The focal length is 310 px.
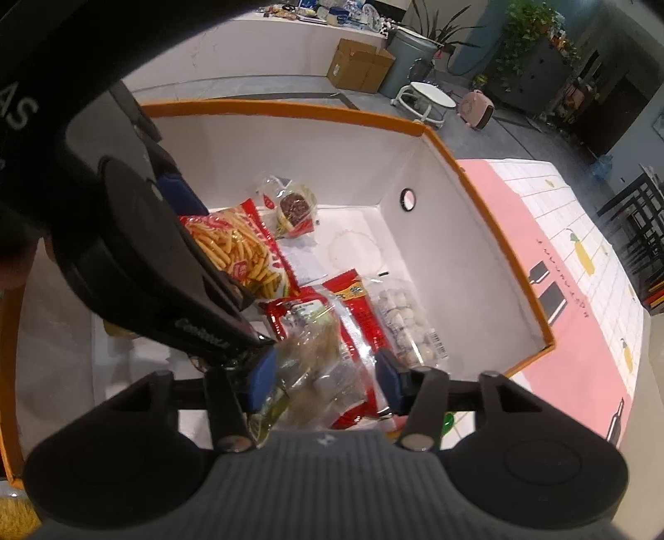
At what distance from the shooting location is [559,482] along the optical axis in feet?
0.119

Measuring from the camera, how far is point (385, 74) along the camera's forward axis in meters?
1.341

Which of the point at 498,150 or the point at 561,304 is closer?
the point at 561,304

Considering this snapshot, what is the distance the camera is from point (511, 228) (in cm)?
43.3

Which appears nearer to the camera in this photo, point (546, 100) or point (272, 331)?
point (272, 331)

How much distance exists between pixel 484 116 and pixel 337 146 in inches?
74.03

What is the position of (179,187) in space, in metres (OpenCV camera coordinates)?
(-0.083, -0.052, 0.156)

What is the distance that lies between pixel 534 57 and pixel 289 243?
3.055 meters

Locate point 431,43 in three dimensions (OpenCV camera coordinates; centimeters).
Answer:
(54.7, -124.7, 122.1)

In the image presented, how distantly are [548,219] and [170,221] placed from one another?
66.1 cm

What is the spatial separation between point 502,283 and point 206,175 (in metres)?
0.242

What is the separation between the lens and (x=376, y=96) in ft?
4.683

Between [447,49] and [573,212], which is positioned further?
[447,49]

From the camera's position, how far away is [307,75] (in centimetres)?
135.0

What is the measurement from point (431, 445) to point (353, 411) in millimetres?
161

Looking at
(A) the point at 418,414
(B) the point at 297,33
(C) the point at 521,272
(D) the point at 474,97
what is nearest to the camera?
(A) the point at 418,414

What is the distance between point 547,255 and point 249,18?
138.7 centimetres

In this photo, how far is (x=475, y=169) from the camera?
0.493 metres

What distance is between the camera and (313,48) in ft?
3.990

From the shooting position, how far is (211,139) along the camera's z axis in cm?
19.9

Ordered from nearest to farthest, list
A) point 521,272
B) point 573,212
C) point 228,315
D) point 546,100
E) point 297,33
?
point 228,315
point 521,272
point 573,212
point 297,33
point 546,100

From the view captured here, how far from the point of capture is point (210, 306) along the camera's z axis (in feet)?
0.275

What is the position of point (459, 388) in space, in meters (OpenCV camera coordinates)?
(0.041, 0.033, 0.086)
